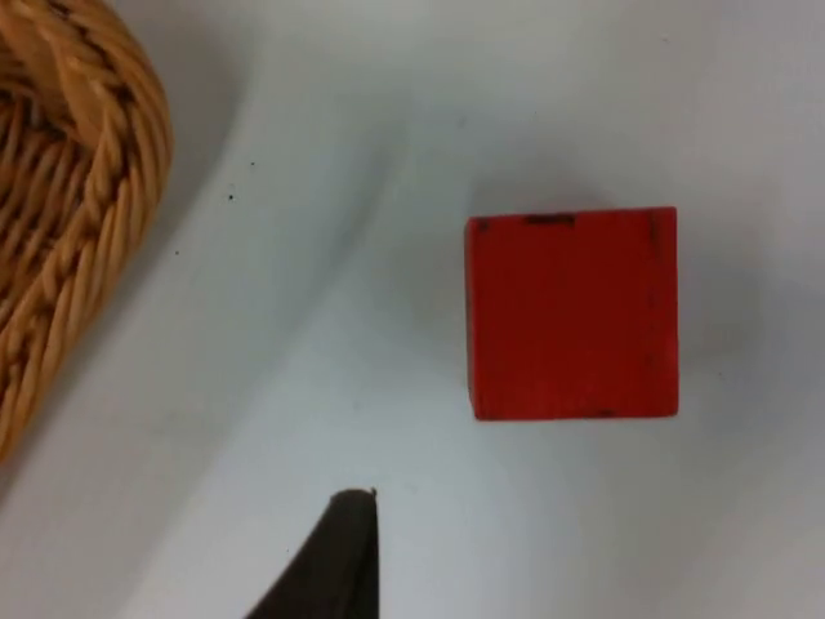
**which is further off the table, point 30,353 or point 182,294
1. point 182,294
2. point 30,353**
2

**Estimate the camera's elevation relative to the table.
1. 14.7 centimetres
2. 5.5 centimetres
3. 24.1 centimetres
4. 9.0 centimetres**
3

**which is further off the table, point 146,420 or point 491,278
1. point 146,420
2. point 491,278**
2

